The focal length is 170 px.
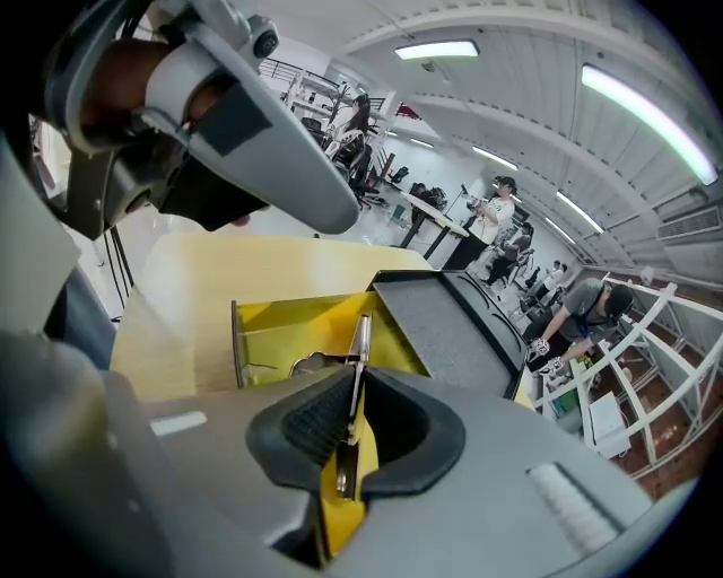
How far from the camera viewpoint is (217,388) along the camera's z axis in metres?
0.285

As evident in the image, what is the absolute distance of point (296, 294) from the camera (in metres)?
0.584

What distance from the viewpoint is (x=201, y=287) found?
426 millimetres

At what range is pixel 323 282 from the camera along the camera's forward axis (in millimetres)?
680

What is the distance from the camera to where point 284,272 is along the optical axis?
24.32 inches

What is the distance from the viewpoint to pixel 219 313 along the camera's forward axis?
40.7 centimetres

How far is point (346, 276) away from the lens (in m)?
0.764

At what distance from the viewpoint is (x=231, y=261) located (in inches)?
21.29

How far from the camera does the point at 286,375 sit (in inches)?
14.74
